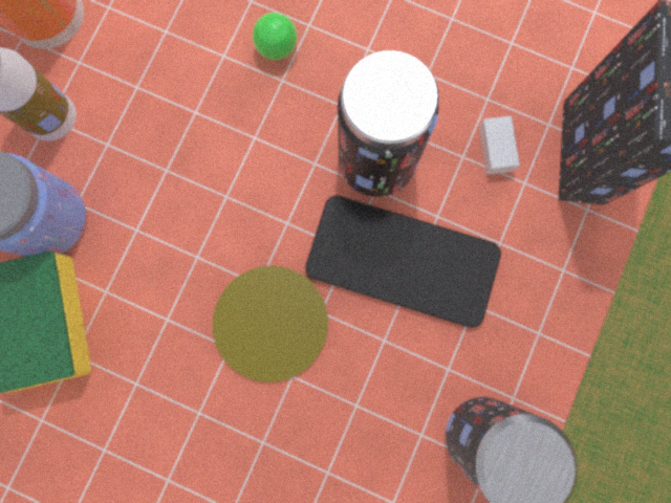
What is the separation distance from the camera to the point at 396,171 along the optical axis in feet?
1.46

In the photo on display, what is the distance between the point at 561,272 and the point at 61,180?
1.428 ft

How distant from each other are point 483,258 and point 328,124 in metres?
0.18

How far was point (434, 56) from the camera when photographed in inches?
21.48

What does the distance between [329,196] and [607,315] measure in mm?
810

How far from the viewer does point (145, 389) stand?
0.51m

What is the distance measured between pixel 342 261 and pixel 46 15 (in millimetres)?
330

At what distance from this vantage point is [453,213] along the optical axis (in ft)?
1.72

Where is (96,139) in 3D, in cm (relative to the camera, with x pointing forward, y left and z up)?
(53.7, 21.6, 10.1)

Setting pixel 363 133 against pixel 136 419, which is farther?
pixel 136 419

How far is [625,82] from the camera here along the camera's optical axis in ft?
1.35

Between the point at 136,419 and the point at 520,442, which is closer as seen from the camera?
the point at 520,442

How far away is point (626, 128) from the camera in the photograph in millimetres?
403

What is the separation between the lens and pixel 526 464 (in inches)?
14.83

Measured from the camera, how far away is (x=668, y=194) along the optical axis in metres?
1.15

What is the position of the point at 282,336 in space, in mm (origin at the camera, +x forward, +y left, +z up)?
(507, 45, -73)
